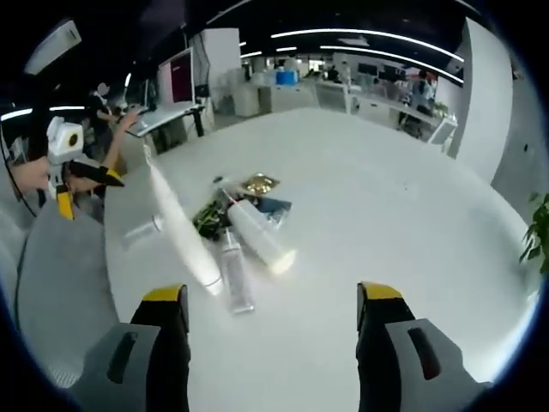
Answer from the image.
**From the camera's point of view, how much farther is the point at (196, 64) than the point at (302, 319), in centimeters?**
29.0 centimetres

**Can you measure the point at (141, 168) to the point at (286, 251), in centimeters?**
59.8 centimetres

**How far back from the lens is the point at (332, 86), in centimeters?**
151.5 centimetres

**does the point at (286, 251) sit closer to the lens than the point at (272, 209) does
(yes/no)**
yes

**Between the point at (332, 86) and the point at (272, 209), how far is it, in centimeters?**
185.0 centimetres

